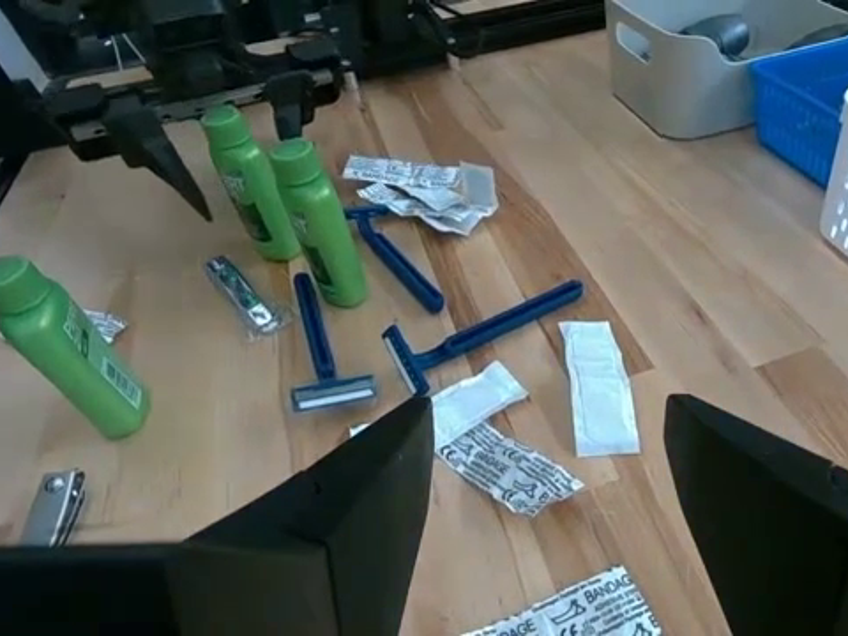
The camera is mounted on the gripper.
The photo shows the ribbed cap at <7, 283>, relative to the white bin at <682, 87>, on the left.
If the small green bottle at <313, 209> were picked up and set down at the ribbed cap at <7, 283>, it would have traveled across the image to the left.
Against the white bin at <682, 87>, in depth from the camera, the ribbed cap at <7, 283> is closer.
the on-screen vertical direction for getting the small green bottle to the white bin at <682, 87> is up
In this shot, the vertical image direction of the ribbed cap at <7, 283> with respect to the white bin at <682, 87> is down.
